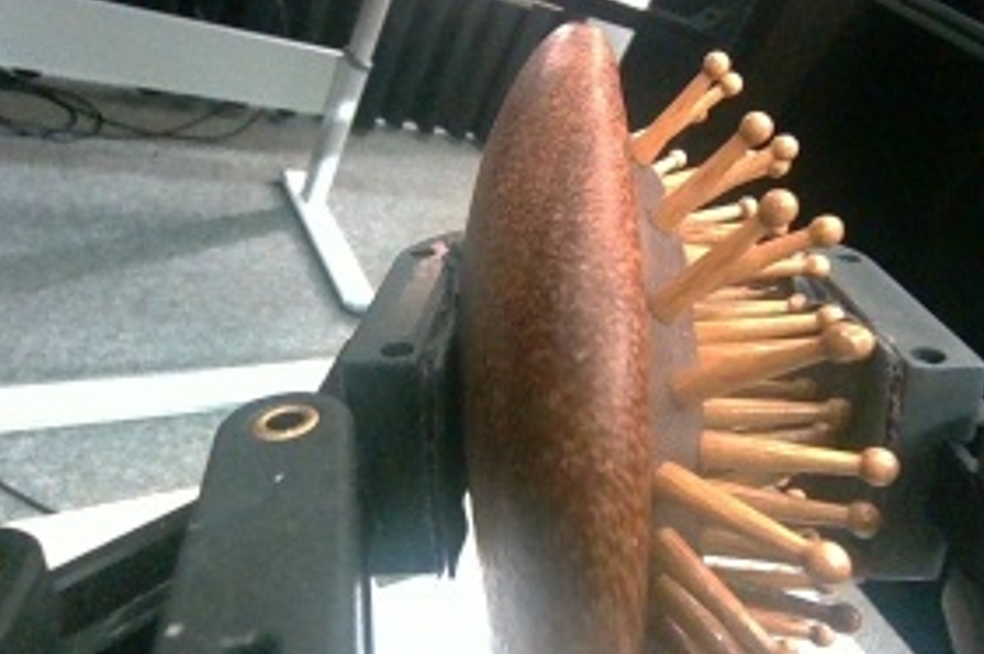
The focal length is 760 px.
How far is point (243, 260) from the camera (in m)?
1.556
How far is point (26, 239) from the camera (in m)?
1.363
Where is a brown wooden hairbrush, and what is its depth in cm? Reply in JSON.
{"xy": [632, 431], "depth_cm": 7.2}
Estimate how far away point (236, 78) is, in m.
1.526
